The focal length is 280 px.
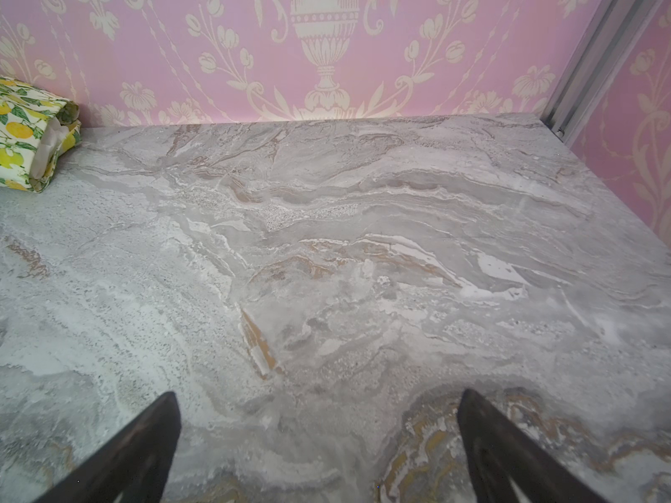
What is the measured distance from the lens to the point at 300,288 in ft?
0.71

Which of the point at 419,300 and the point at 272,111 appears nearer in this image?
the point at 419,300

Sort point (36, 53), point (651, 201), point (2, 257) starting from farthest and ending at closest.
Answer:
point (36, 53) > point (651, 201) > point (2, 257)

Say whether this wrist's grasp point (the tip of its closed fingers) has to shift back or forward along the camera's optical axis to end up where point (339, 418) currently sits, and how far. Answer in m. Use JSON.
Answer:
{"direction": "forward", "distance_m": 0.066}

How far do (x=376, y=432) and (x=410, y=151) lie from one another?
0.28 m

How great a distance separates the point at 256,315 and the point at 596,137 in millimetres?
461

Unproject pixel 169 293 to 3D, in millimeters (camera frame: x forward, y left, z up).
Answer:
(211, 130, -30)

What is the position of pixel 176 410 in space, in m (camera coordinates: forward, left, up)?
(0.088, 0.051, -0.047)

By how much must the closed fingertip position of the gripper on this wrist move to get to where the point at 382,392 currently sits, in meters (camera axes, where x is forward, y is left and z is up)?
(0.075, -0.035, -0.029)

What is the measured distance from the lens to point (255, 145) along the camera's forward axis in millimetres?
347

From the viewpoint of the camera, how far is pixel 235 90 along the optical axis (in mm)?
385

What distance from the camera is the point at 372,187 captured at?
0.29m

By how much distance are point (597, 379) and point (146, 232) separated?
34.8cm

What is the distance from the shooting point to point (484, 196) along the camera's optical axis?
0.28 metres

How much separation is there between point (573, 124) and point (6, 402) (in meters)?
0.62

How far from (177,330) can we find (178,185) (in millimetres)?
171

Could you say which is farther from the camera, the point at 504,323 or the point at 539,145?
the point at 539,145

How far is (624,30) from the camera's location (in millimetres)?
328

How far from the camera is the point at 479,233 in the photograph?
9.90 inches

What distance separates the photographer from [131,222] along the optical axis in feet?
0.85

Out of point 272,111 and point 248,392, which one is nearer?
point 248,392

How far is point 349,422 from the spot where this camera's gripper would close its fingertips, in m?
0.08

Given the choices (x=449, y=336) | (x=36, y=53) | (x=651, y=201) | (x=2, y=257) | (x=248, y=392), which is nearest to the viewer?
(x=248, y=392)

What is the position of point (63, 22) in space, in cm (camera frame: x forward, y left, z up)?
(32.3, 34.1, 26.9)

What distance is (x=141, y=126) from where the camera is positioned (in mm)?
380

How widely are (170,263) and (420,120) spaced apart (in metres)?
0.34

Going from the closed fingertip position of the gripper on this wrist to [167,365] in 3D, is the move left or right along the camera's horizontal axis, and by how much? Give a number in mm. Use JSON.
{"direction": "left", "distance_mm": 101}
